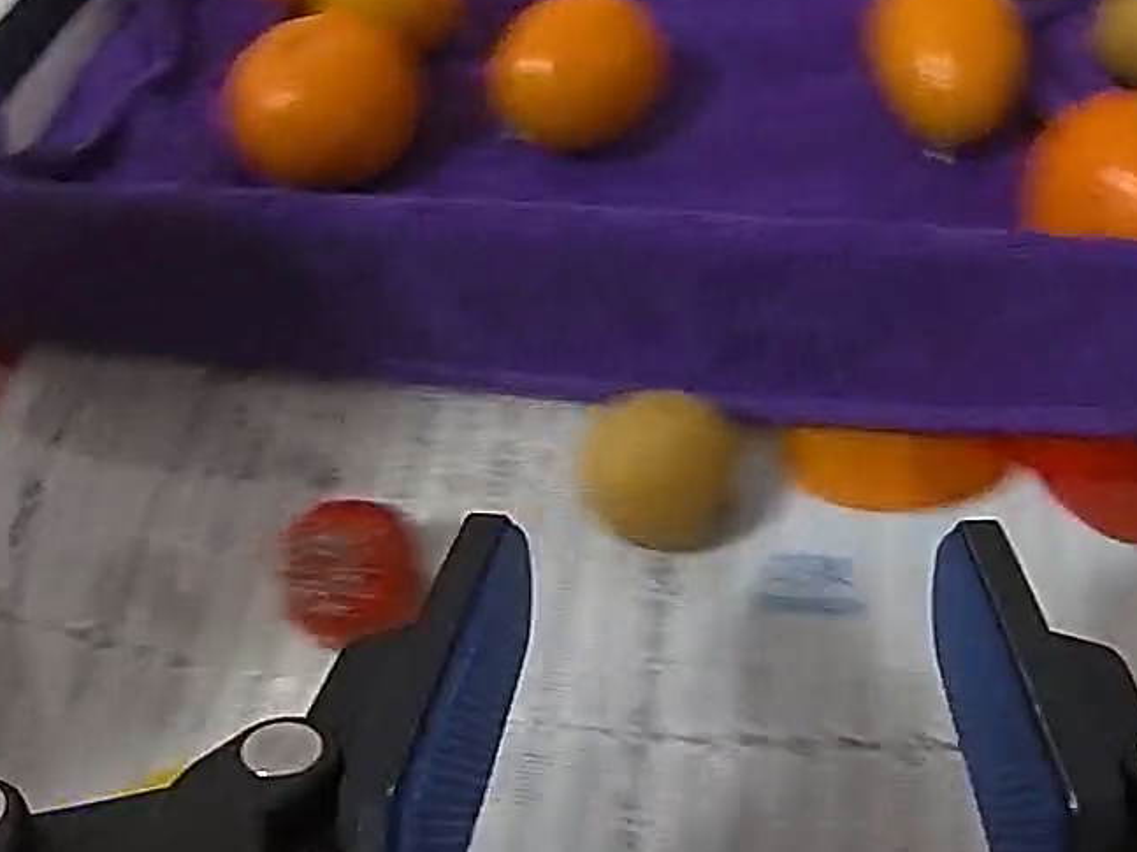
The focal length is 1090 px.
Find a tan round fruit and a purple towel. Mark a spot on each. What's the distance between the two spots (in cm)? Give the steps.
Tan round fruit: at (658, 457), depth ≈ 16.0 cm
Purple towel: at (765, 252), depth ≈ 16.7 cm
Gap in the image plane ≈ 3.5 cm
Depth gap = 16.7 − 16.0 = 0.7 cm
Total distance = √(gap in the image plane² + depth gap²) = √(3.5² + 0.7²) = 3.6 cm
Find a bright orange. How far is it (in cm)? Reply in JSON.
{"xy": [325, 93], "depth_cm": 20.8}
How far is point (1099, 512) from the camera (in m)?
0.175
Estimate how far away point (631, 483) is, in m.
0.158
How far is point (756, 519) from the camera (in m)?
0.177
